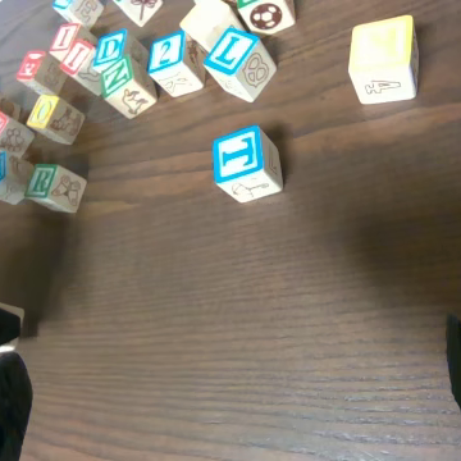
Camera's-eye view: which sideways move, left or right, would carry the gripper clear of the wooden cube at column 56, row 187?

Right.

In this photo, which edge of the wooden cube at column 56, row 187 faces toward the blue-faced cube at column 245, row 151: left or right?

Right.

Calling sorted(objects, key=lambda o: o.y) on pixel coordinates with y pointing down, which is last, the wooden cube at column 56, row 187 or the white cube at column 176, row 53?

The wooden cube.

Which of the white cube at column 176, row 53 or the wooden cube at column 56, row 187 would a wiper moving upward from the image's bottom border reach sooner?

The wooden cube.

